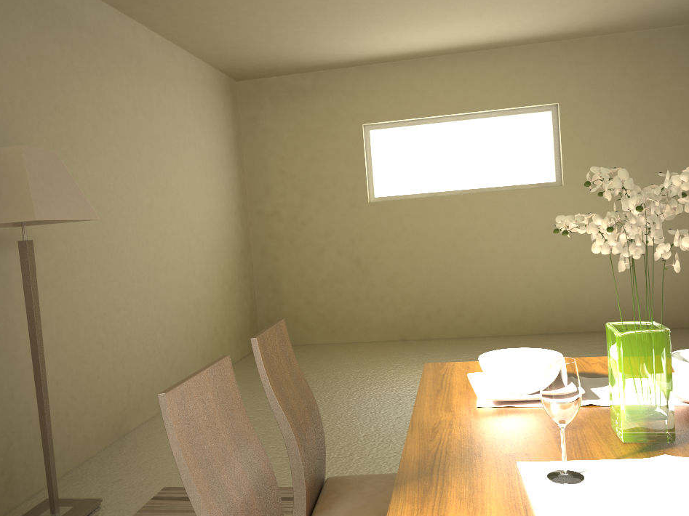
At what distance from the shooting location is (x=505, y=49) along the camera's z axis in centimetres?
666

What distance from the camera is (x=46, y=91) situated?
3802 millimetres

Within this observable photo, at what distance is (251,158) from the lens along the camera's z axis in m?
7.21

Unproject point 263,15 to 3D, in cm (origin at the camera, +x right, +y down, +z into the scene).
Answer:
(-64, -190, 506)

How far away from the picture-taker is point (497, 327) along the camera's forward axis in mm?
6854

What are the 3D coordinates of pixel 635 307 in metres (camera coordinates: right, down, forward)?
(2.97, 0.50, 6.60)

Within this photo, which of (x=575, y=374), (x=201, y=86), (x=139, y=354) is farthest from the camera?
(x=201, y=86)

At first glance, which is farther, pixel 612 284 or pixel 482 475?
pixel 612 284

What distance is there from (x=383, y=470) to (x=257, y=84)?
4.95 meters

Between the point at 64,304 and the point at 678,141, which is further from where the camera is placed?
the point at 678,141

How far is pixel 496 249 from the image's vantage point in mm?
6802

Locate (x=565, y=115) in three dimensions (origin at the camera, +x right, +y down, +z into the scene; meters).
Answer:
(2.25, -1.45, 6.59)

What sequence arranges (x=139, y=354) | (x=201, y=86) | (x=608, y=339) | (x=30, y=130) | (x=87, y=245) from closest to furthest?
1. (x=608, y=339)
2. (x=30, y=130)
3. (x=87, y=245)
4. (x=139, y=354)
5. (x=201, y=86)

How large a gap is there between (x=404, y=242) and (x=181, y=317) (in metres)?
2.65

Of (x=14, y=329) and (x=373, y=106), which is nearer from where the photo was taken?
(x=14, y=329)

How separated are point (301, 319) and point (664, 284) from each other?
3802 mm

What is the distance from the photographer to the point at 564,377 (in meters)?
1.21

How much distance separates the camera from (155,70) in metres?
5.22

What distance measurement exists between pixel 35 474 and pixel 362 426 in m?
1.92

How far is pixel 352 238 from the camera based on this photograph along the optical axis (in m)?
7.07

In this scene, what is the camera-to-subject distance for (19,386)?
338 cm

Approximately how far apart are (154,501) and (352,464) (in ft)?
3.45

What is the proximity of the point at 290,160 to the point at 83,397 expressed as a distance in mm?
3870
